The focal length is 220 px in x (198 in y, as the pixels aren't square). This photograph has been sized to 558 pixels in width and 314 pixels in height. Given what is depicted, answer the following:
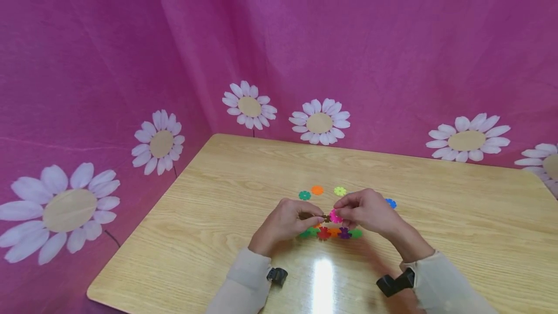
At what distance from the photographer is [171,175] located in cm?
61.8

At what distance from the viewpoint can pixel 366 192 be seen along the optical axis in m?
0.40

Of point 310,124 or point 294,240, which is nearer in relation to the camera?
point 294,240

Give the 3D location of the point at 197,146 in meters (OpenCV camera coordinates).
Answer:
(-0.261, -0.040, 0.731)

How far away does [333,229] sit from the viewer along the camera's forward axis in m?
0.49

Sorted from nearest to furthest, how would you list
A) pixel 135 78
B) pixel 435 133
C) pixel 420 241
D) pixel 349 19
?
pixel 420 241
pixel 135 78
pixel 349 19
pixel 435 133

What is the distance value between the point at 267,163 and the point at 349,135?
27.3cm

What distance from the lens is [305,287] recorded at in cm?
42.4

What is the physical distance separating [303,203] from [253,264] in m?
0.15

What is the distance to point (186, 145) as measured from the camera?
0.66m

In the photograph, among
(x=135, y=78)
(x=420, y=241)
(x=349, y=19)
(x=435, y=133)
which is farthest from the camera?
(x=435, y=133)

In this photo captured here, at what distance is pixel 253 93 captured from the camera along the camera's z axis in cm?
65.7

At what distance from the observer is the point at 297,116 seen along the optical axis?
0.67m

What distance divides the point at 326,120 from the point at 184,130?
0.42 metres

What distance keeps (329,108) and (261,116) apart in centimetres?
21.8

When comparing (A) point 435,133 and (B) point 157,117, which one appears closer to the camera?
(B) point 157,117

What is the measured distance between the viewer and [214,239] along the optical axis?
1.677 ft

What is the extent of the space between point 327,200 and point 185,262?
369mm

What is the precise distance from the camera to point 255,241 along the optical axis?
40.3 cm

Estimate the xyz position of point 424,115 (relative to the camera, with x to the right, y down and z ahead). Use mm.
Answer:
(399, -124, 583)

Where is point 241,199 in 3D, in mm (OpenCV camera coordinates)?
(-92, 126, 589)

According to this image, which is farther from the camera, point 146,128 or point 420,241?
point 146,128

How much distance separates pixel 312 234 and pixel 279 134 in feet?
1.27
